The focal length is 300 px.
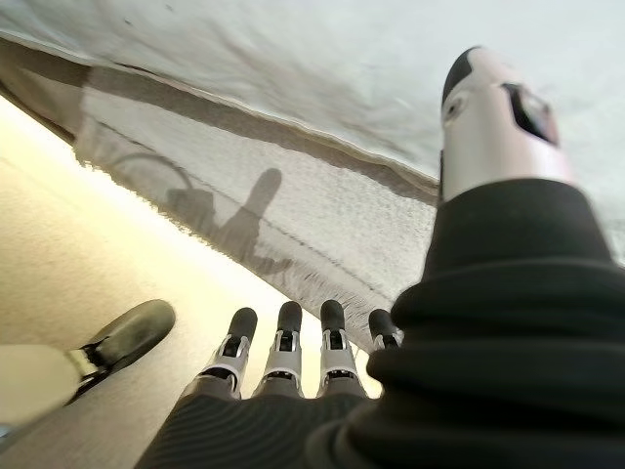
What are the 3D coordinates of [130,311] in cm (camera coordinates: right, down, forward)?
(-26.8, 10.9, 44.6)

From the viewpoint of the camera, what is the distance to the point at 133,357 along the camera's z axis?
0.441 metres

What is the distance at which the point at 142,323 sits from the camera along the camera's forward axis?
1.430 feet

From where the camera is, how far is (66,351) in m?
0.425

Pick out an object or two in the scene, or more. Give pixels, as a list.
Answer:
- fringed cloth (244,209)

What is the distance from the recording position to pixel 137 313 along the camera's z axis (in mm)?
440

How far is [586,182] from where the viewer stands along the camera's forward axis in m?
0.209

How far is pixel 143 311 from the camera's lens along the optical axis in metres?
0.443

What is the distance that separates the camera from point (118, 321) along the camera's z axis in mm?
438

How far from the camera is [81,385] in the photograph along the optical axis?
0.421 metres
